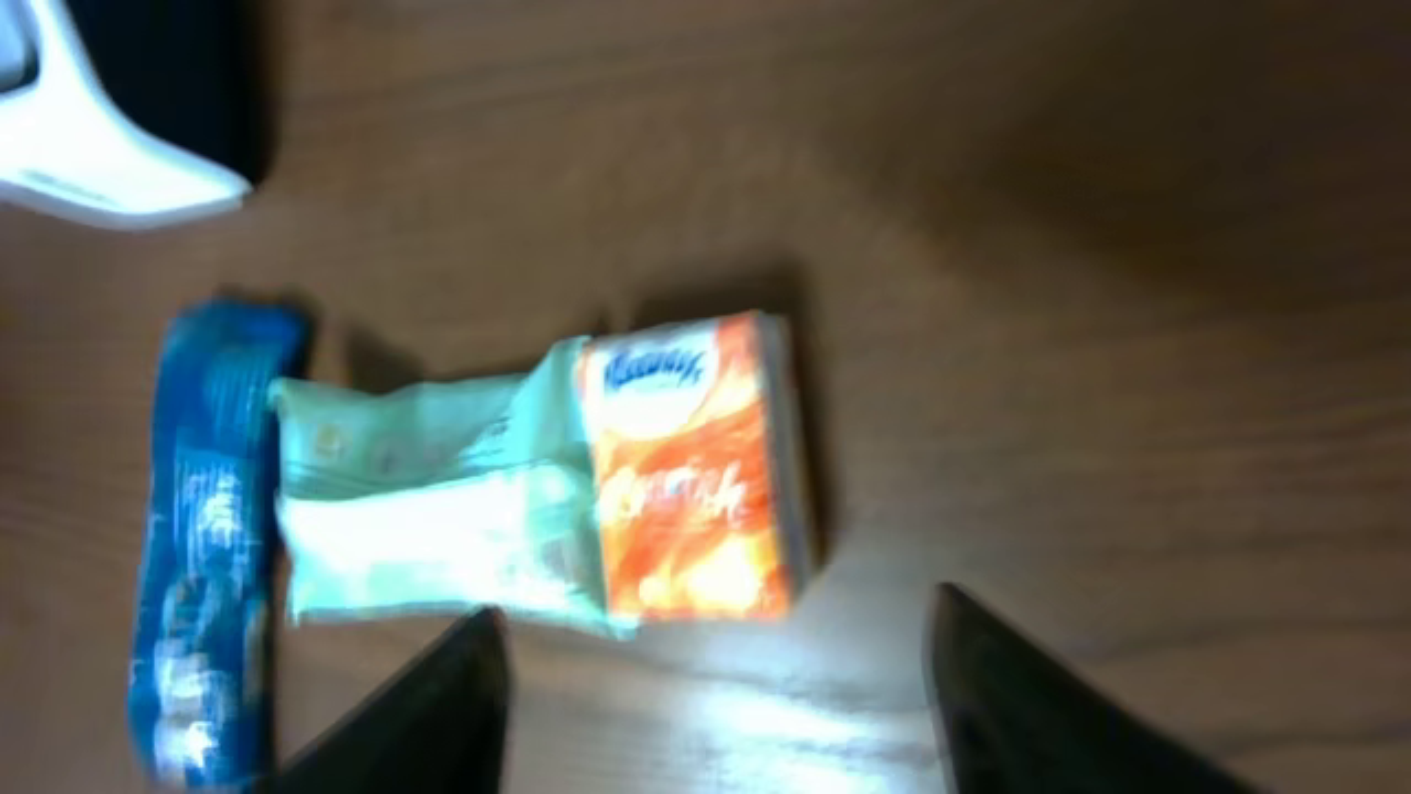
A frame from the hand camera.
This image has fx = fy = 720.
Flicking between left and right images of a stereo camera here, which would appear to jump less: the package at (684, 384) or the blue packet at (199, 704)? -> the blue packet
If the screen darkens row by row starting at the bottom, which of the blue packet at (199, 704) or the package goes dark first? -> the blue packet
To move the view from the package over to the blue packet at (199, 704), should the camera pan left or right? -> left
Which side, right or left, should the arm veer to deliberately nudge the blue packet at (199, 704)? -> left
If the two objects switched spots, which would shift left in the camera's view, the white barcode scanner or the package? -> the package
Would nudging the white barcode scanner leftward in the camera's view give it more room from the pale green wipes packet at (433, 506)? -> yes
